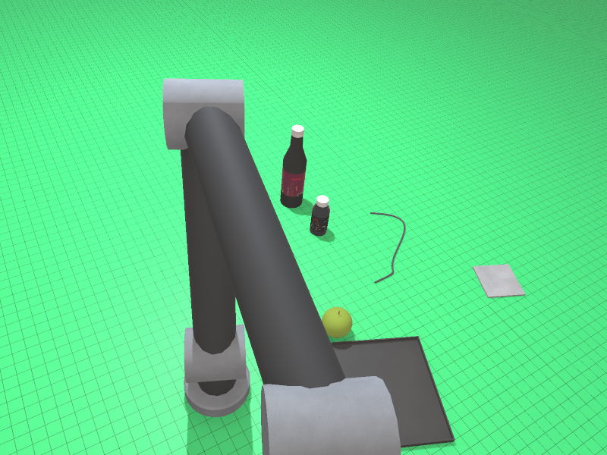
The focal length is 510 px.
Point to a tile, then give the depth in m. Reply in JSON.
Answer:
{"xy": [498, 280], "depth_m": 1.234}

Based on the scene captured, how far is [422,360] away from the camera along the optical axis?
105.7cm

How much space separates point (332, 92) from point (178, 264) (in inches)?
36.89

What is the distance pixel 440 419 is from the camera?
3.173 ft

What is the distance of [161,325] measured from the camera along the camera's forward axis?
1.066m

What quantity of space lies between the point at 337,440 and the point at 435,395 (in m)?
0.677

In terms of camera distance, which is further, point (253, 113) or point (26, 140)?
point (253, 113)

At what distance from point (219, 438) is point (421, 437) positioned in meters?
0.367

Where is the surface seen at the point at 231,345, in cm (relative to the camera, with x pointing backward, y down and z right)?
(-85.8, 19.8, -12.2)

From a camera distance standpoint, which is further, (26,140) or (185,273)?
(26,140)

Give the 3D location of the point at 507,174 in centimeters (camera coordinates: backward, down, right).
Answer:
(-156.2, -16.3, 62.2)

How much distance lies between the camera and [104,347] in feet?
3.337

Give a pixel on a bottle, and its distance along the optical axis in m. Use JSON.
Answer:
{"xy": [320, 216], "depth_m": 1.249}

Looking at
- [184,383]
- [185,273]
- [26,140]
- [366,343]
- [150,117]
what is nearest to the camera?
[184,383]

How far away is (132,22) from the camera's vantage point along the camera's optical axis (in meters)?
2.093

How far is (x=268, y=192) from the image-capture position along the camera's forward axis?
140.2 centimetres

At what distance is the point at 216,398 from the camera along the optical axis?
0.925 meters

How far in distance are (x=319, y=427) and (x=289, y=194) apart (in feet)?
3.186

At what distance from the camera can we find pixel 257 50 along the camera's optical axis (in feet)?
6.598
